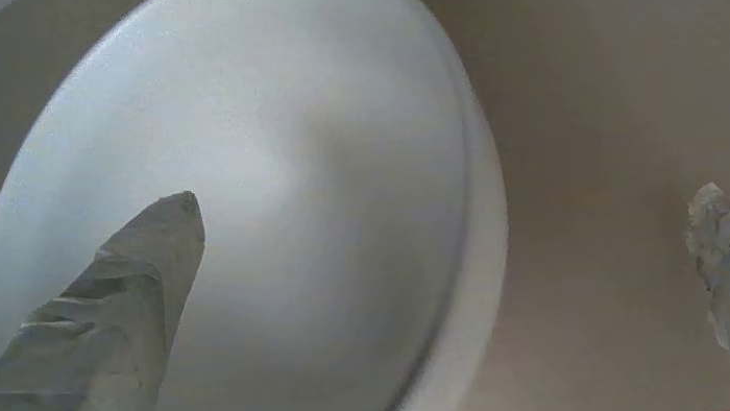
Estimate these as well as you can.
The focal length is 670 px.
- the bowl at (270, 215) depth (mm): 160
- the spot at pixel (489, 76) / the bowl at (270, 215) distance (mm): 78
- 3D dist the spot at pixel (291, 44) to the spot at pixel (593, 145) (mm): 80
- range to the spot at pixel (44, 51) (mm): 309
